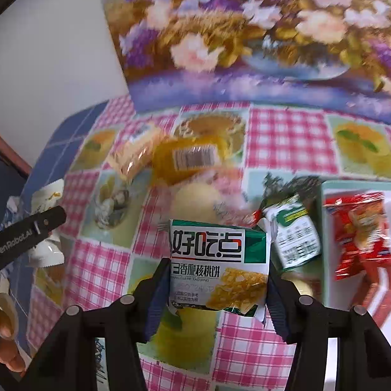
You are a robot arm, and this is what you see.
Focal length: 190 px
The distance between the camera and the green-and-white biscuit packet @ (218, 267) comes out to 0.10m.
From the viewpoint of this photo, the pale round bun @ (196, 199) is 0.18m away.
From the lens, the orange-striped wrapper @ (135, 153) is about 0.26m away.
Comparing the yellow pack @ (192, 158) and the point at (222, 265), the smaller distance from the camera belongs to the point at (222, 265).
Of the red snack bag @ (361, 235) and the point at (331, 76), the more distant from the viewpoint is the point at (331, 76).
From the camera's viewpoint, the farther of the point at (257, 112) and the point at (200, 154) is the point at (257, 112).
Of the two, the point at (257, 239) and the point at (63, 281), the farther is the point at (63, 281).
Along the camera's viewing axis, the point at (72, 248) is 0.26m out.
